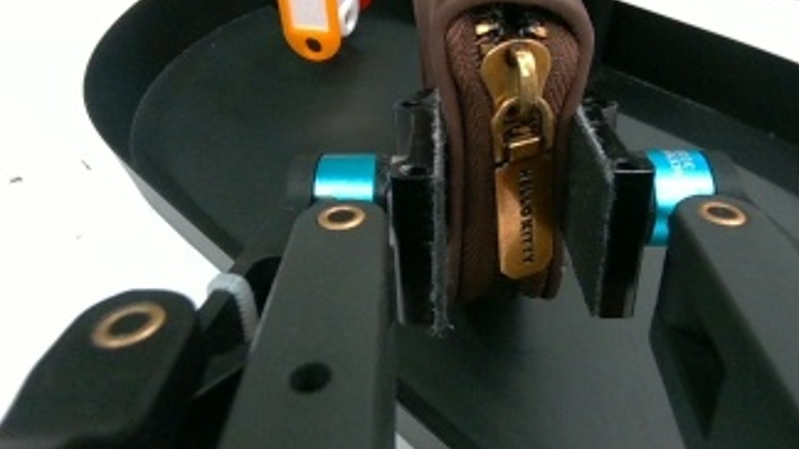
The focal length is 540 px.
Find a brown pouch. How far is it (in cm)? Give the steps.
Location: (499, 11)
Edges: (436, 89), (586, 75)
Size in pixels = sqrt((586 - 436)**2 + (89 - 75)**2) = 151 px
True size ~ 2.8 cm
Distance = focal length * true size / size in pixels = 540 * 2.8 / 151 = 10.0 cm
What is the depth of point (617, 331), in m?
0.140
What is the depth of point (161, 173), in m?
0.181
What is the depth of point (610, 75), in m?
0.207
